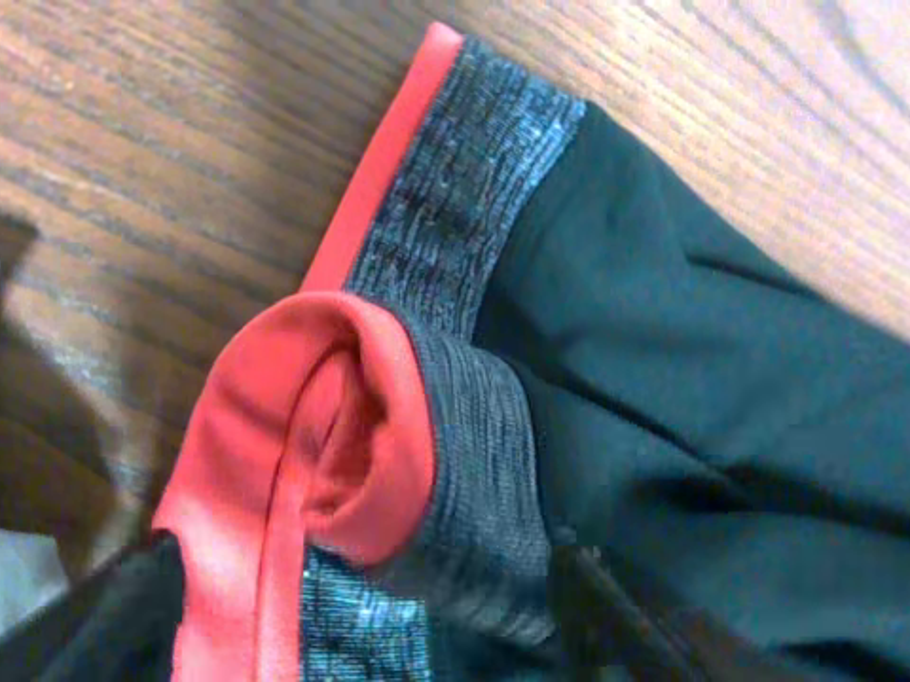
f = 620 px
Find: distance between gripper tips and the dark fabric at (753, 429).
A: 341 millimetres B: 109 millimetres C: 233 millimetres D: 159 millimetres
D
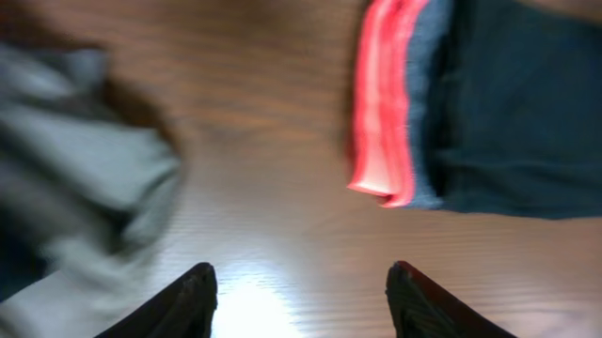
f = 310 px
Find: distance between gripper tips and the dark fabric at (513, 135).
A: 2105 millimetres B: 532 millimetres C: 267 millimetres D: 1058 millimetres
C
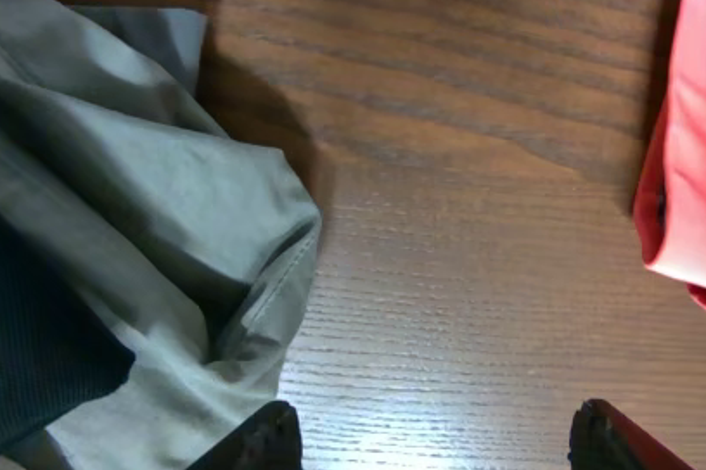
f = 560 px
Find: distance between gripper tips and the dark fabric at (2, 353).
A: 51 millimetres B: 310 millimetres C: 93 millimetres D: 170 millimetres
C
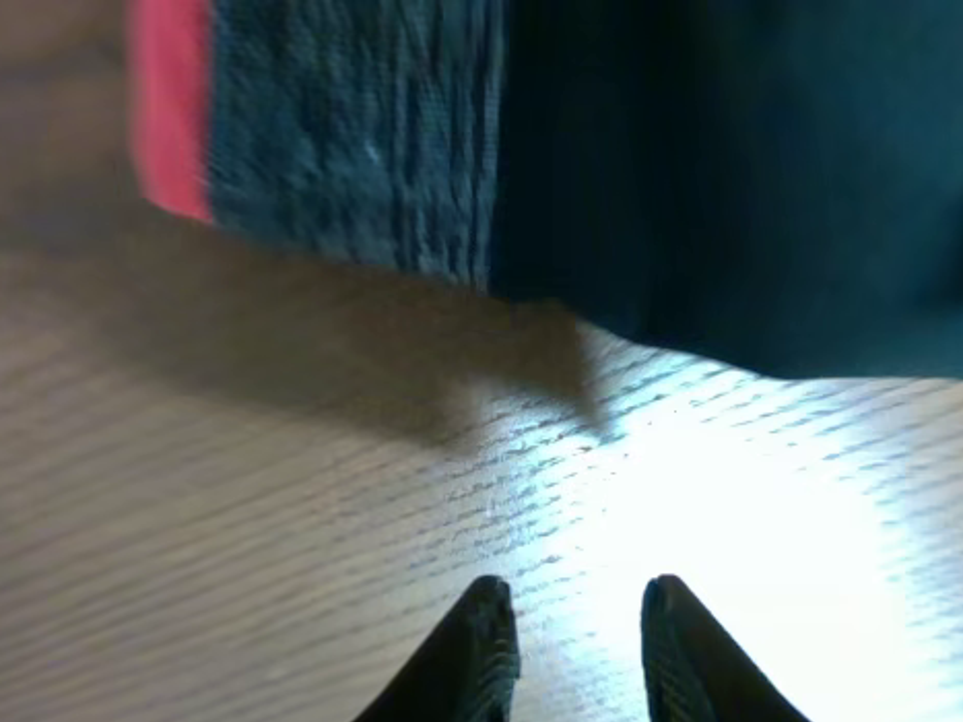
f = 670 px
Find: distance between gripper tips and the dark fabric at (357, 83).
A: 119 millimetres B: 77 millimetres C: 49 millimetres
B
